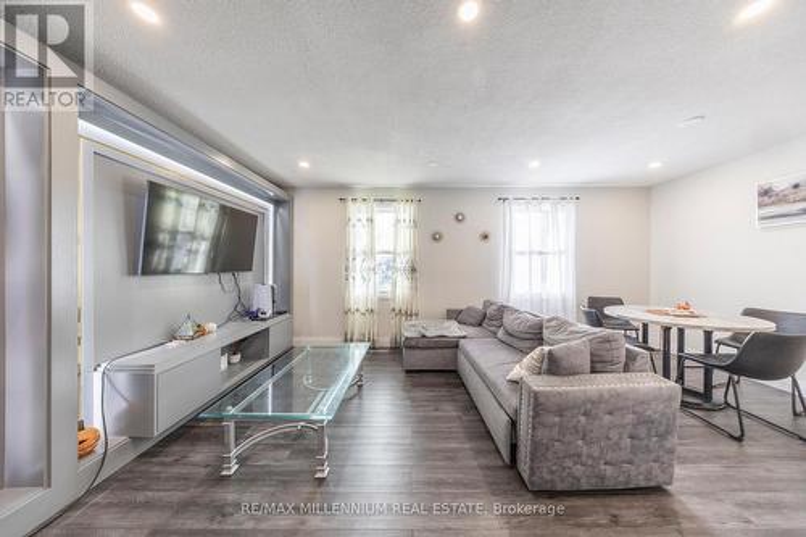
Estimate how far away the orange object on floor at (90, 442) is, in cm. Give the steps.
Endpoints: (87, 427), (87, 456)
Actual span ≈ 17.5 cm
Span in pixels = 456 − 427 = 29 px
Focal length ≈ 300 px
Depth = focal length × actual span ÷ span in pixels = 300 × 17.5 ÷ 29 = 181.0 cm
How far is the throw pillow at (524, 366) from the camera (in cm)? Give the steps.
Endpoints: (507, 381), (548, 347)
Actual span ≈ 35.7 cm
Span in pixels = √((548 − 507)² + (381 − 347)²) = 53 px
Depth = focal length × actual span ÷ span in pixels = 300 × 35.7 ÷ 53 = 202.1 cm
